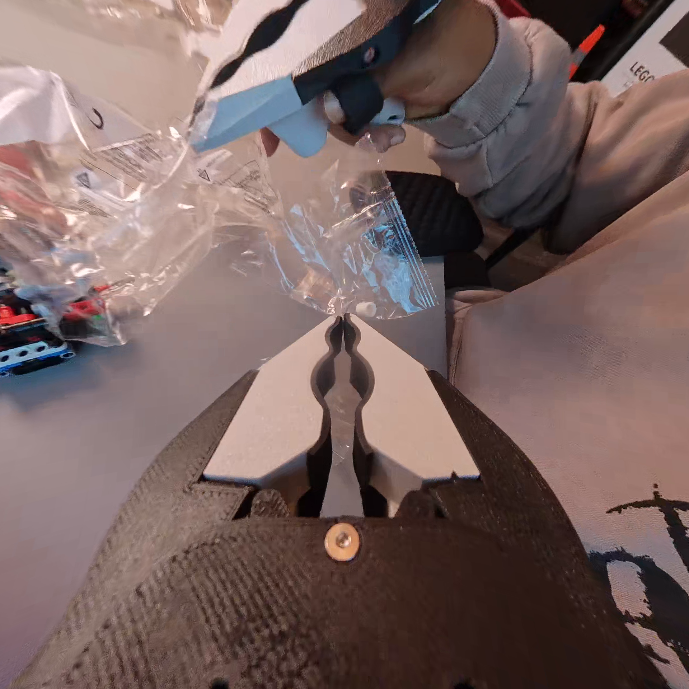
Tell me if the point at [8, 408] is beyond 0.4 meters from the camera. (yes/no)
No.
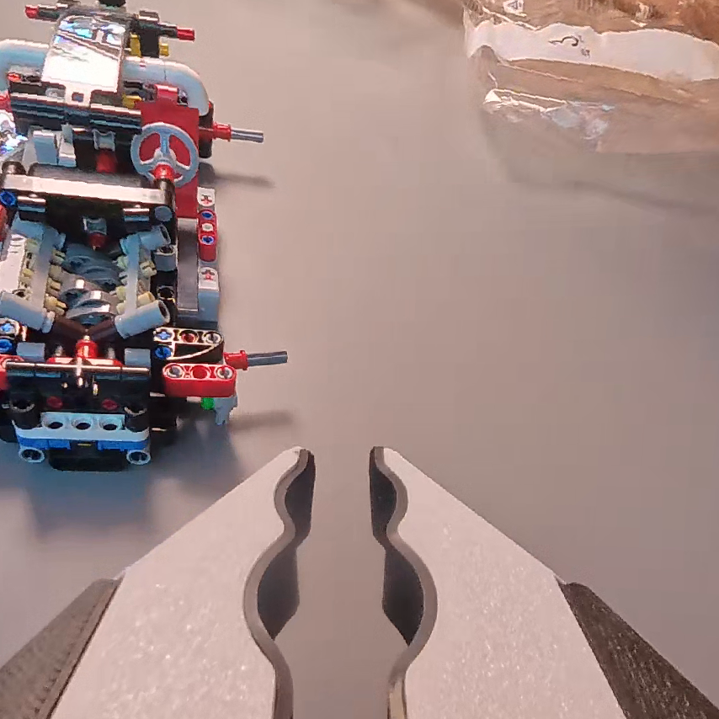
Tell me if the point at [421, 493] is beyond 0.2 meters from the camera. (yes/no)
No.
